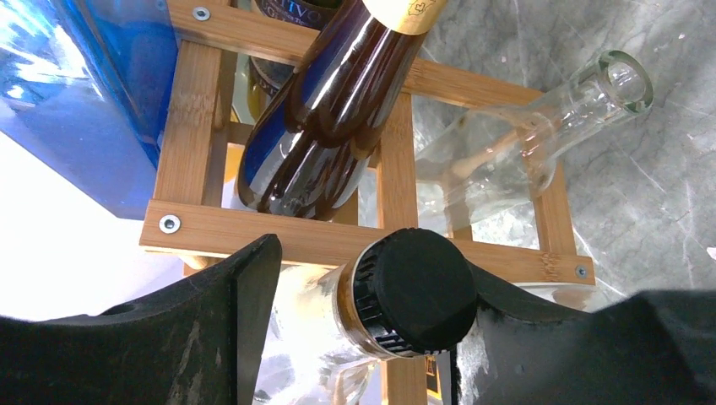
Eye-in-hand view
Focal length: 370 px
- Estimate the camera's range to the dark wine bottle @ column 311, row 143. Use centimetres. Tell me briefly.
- Estimated at 18.0cm.
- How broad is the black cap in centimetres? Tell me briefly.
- The black cap: about 2.8cm.
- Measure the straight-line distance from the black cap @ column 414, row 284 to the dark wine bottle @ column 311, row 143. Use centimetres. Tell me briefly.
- ~11.6cm
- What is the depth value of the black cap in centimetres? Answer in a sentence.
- The black cap sits about 8.1cm away.
